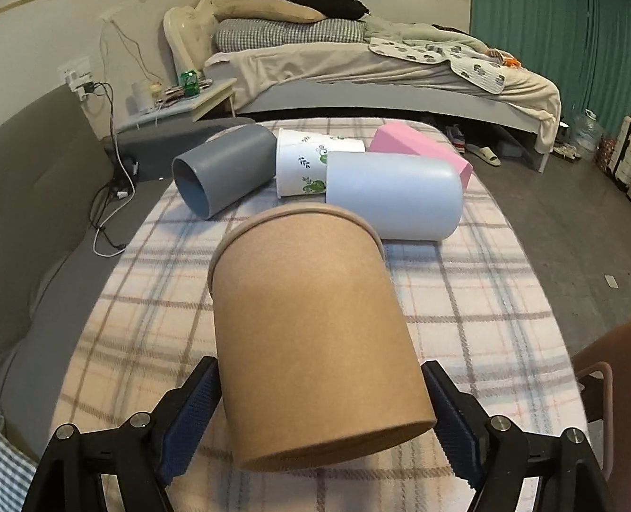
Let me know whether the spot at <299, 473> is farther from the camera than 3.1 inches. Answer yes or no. Yes.
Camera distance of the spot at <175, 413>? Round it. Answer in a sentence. The estimated depth of the spot at <175, 413> from the camera is 3 inches.
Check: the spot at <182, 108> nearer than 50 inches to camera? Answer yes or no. Yes.
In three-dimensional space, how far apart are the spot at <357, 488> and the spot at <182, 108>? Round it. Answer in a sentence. The vector from the spot at <357, 488> to the spot at <182, 108> has a length of 44 inches.
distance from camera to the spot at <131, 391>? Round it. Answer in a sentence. The spot at <131, 391> appears at a camera distance of 6 inches.
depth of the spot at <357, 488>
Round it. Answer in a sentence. Looking through the camera, the spot at <357, 488> is about 4 inches away.
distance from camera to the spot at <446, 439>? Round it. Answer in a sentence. In camera coordinates, the spot at <446, 439> has a depth of 3 inches.
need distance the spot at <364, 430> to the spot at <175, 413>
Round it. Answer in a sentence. The estimated distance from the spot at <175, 413> to the spot at <364, 430> is 2 inches.
